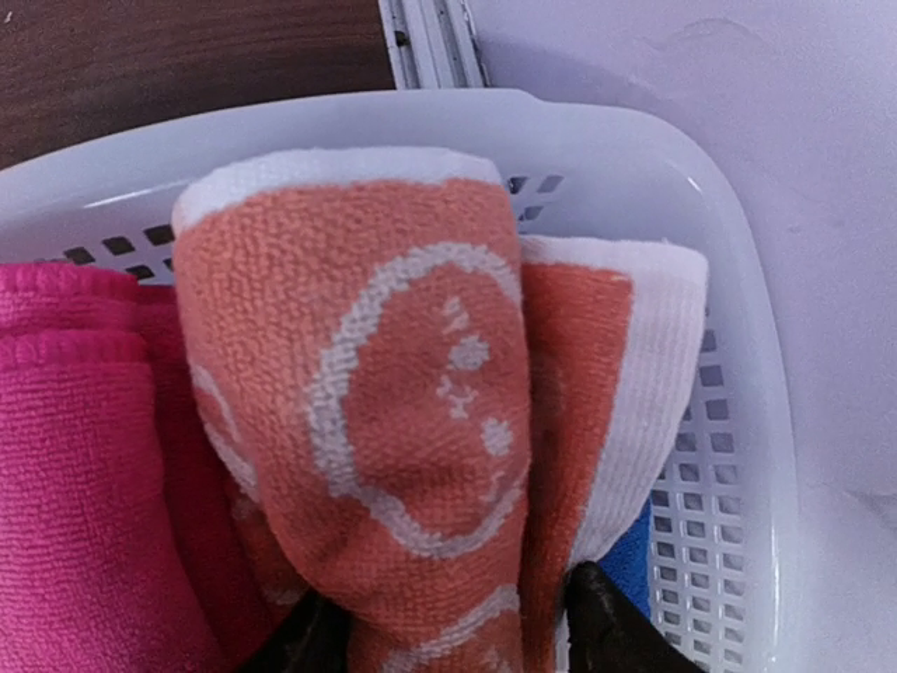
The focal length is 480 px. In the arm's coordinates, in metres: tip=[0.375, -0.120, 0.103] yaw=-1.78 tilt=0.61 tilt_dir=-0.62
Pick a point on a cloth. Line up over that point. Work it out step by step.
Cloth: pixel (98, 596)
Going straight down, the gripper lands at: (463, 588)
Offset right in the image ≈ -0.065 m
Offset up in the image ≈ 0.009 m
Image right, in the arm's axes = (cos(yaw), sin(yaw)) = (cos(-1.78), sin(-1.78)) = (-0.208, -0.978)
Image up, in the arm's axes = (-sin(yaw), cos(yaw)) = (0.978, -0.208)
Move = offset right * image right + offset up * image up = -0.065 * (-0.208, -0.978) + 0.009 * (0.978, -0.208) = (0.022, 0.062) m
Target = tip + move = (0.375, -0.120) + (0.022, 0.062) = (0.397, -0.058) m
Distance to move = sqrt(0.022^2 + 0.062^2) = 0.066 m
Already lined up (within 0.02 m)? 0.066 >= 0.02, so no
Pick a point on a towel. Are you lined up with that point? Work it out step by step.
Towel: pixel (351, 276)
Going straight down, the gripper lands at: (463, 588)
Offset right in the image ≈ -0.024 m
Offset up in the image ≈ 0.057 m
Image right, in the arm's axes = (cos(yaw), sin(yaw)) = (cos(-1.78), sin(-1.78)) = (-0.208, -0.978)
Image up, in the arm's axes = (-sin(yaw), cos(yaw)) = (0.978, -0.208)
Move = offset right * image right + offset up * image up = -0.024 * (-0.208, -0.978) + 0.057 * (0.978, -0.208) = (0.061, 0.012) m
Target = tip + move = (0.375, -0.120) + (0.061, 0.012) = (0.436, -0.108) m
Distance to move = sqrt(0.061^2 + 0.012^2) = 0.062 m
Lined up (within 0.02 m)? 0.062 >= 0.02, so no
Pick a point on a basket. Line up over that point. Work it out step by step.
Basket: pixel (590, 171)
Going straight down, the gripper lands at: (463, 588)
Offset right in the image ≈ 0.034 m
Offset up in the image ≈ 0.096 m
Image right, in the arm's axes = (cos(yaw), sin(yaw)) = (cos(-1.78), sin(-1.78)) = (-0.208, -0.978)
Image up, in the arm's axes = (-sin(yaw), cos(yaw)) = (0.978, -0.208)
Move = offset right * image right + offset up * image up = 0.034 * (-0.208, -0.978) + 0.096 * (0.978, -0.208) = (0.087, -0.053) m
Target = tip + move = (0.375, -0.120) + (0.087, -0.053) = (0.462, -0.173) m
Distance to move = sqrt(0.087^2 + (-0.053)^2) = 0.102 m
Already lined up (within 0.02 m)? 0.102 >= 0.02, so no
